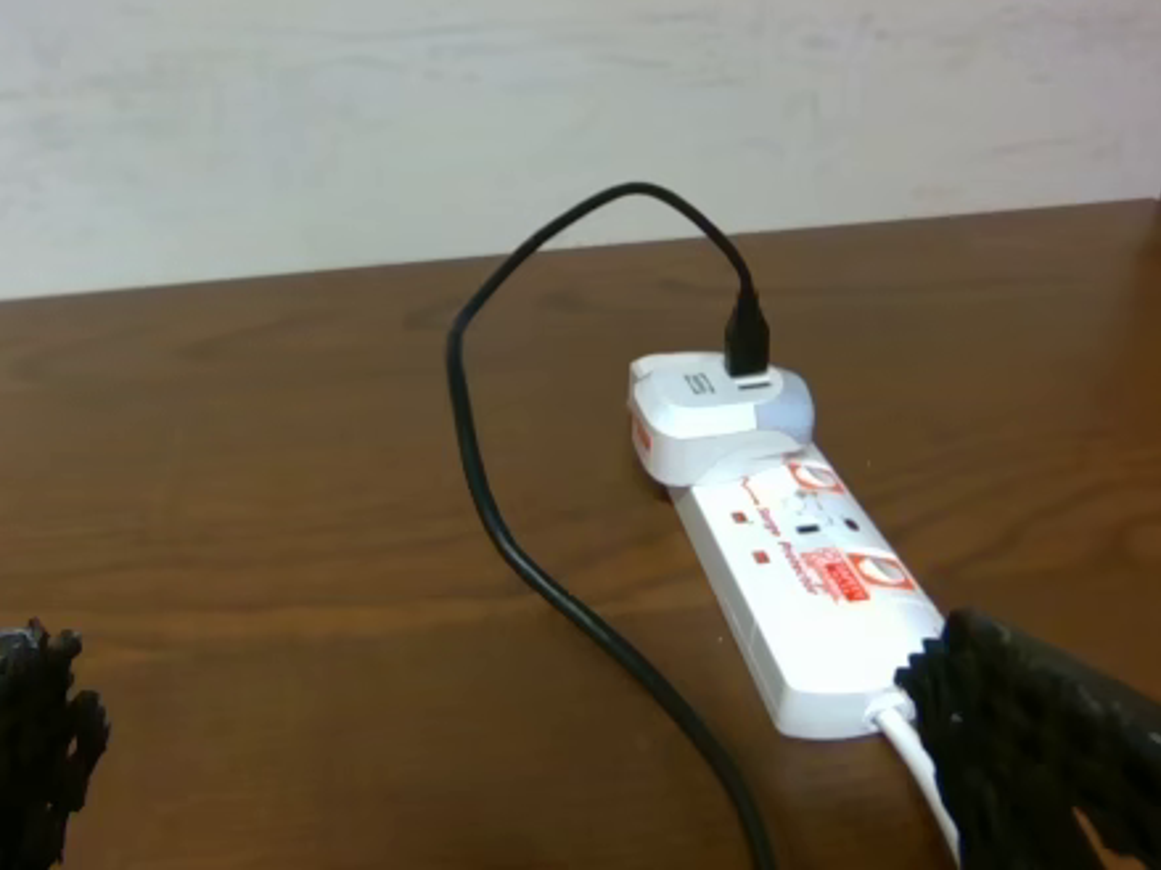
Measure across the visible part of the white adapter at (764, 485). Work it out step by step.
Physical size: about 15.0 cm
Edges: (698, 354), (878, 710)
Size in pixels = sqrt((878 - 698)^2 + (710 - 354)^2) = 399 px
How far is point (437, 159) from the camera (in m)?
0.588
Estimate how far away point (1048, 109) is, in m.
0.605
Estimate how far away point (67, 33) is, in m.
0.526
